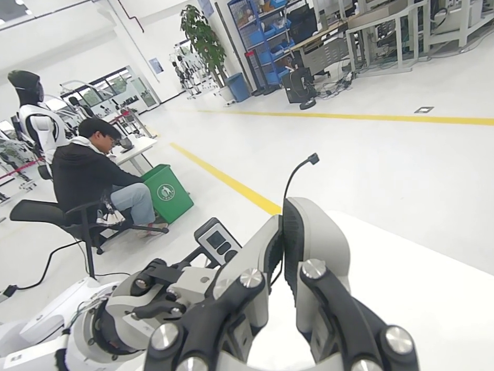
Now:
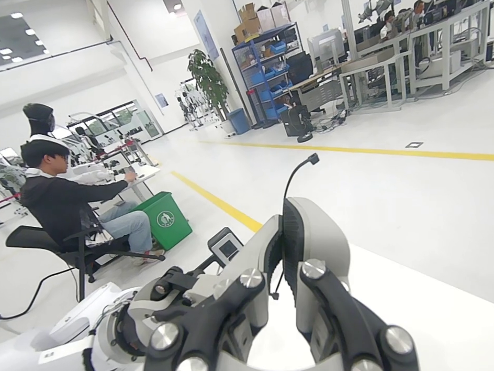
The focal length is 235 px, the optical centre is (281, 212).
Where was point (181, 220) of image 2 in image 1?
[182, 193]
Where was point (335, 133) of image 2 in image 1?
[340, 99]
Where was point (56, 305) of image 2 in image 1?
[67, 276]
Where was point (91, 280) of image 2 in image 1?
[99, 252]
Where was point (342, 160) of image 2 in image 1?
[347, 128]
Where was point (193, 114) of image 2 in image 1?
[190, 80]
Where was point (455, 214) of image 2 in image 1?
[464, 184]
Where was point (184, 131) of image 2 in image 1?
[182, 99]
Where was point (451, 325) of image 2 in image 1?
[455, 300]
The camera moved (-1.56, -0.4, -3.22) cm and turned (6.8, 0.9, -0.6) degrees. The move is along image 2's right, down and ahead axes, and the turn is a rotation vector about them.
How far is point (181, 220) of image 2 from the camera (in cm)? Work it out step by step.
In image 1: (182, 193)
Lens distortion: small
Corrected for the turn = (182, 193) rotated by (-6.8, -0.9, 0.6) degrees = (178, 220)
Disparity in x = 178 - 181 = -3 px, too small to triangulate
Depth ≈ 228.9 cm
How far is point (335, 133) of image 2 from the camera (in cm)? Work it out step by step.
In image 1: (340, 99)
Lens distortion: small
Corrected for the turn = (340, 99) rotated by (-6.8, -0.9, 0.6) degrees = (334, 133)
Disparity in x = 334 - 335 = -1 px, too small to triangulate
Depth ≈ 334.1 cm
